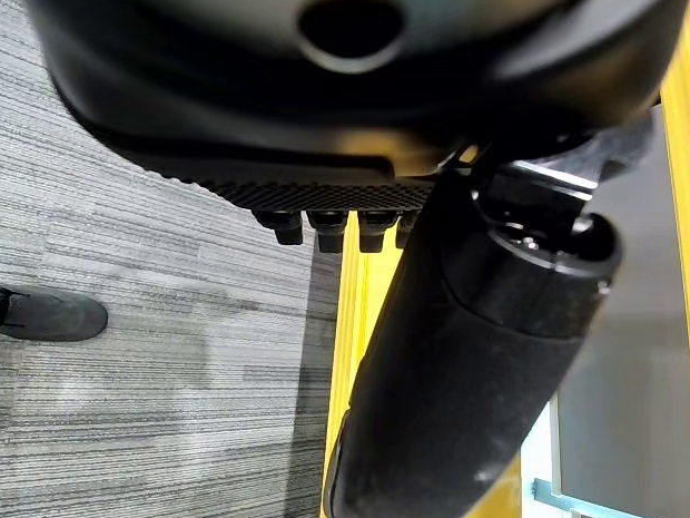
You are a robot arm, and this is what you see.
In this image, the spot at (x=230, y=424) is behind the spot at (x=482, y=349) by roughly 51.0cm.
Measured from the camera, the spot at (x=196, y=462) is 54.6cm away.
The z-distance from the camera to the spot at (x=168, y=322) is 55.6cm.
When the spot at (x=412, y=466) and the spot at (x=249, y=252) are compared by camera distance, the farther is the spot at (x=249, y=252).
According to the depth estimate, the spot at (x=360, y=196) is 8.6cm from the camera.
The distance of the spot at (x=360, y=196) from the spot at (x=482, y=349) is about 4.6cm.
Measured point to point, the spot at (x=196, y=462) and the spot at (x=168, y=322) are 23.1cm apart.
